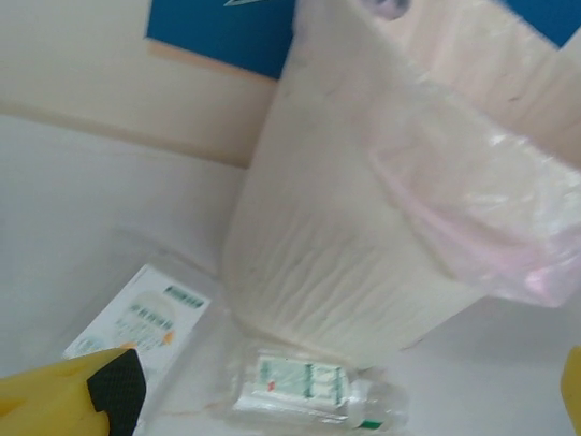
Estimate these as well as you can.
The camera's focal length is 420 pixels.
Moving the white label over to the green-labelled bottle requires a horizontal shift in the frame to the right.
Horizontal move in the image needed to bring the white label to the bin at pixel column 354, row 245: right.
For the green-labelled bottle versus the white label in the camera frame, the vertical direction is down.
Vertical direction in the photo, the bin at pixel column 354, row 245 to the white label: down.
